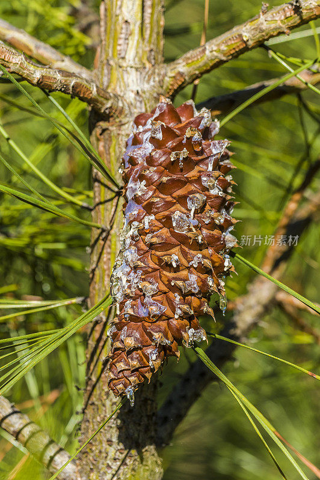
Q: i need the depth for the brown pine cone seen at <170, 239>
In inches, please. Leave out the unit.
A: 11.4
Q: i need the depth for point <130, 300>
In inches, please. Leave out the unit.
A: 11.4
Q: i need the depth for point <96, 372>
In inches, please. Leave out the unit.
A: 14.2
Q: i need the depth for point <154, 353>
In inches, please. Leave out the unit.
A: 11.2
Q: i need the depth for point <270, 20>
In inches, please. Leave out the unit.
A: 13.1
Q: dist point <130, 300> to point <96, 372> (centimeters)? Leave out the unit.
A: 8.8
